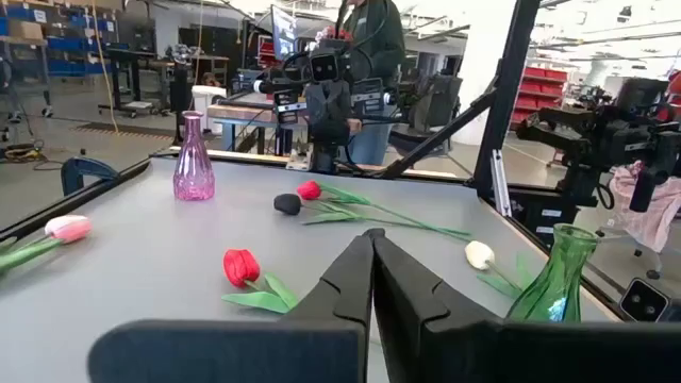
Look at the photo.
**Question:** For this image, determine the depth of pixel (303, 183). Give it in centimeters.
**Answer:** 70.6 centimetres

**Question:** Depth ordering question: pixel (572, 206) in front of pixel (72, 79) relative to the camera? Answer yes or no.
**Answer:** Yes

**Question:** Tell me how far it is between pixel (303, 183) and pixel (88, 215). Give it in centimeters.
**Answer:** 36.2 centimetres

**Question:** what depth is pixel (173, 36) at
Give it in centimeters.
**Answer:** 467.0 centimetres

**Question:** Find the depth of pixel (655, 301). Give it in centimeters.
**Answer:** 40.4 centimetres

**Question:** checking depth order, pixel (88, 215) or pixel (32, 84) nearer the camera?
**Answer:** Pixel (88, 215)

